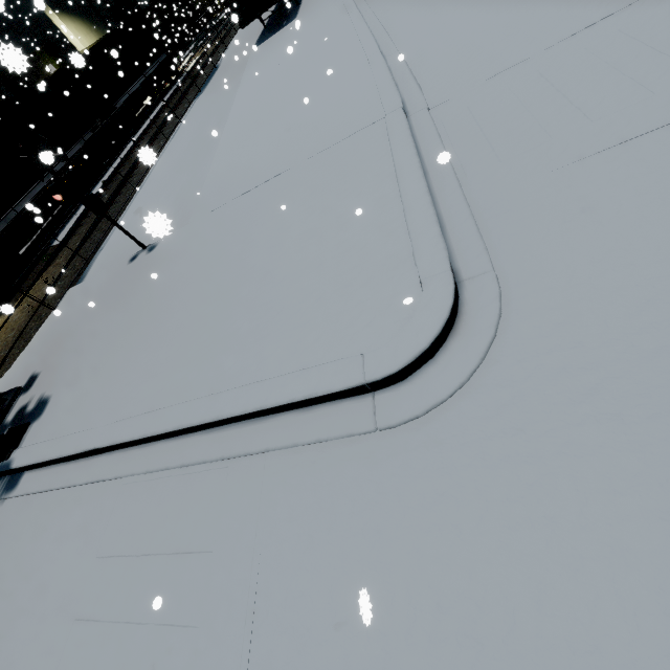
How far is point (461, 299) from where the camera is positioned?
351 centimetres

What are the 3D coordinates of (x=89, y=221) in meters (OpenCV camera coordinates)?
(-9.94, -4.60, 13.56)

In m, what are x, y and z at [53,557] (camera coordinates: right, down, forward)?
(-3.71, 2.93, 4.42)

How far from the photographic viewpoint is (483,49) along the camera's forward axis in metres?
6.37

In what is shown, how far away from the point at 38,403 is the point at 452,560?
786 cm

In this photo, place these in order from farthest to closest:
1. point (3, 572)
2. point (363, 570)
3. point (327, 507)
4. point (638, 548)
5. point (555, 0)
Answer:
point (555, 0) > point (3, 572) > point (327, 507) > point (363, 570) > point (638, 548)

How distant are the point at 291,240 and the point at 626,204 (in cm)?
414

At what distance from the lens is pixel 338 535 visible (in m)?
2.90

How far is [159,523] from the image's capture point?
3.87 m

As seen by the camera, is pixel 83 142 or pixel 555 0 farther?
pixel 83 142

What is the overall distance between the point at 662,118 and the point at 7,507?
34.7 feet

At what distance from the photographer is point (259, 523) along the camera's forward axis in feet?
10.8

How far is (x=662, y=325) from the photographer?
2617 millimetres

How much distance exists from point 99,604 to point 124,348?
389cm

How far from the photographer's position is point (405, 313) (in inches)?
138

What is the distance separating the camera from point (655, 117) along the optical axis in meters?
3.68

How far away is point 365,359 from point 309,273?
5.95 ft

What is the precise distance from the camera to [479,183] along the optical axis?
4.43 meters

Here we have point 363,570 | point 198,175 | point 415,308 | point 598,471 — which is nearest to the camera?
point 598,471

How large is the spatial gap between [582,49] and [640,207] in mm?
3556

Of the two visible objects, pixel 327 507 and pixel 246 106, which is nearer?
pixel 327 507

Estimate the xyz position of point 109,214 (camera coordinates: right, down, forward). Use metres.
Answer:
(-8.43, -4.52, 12.52)

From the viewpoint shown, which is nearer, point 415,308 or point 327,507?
point 327,507
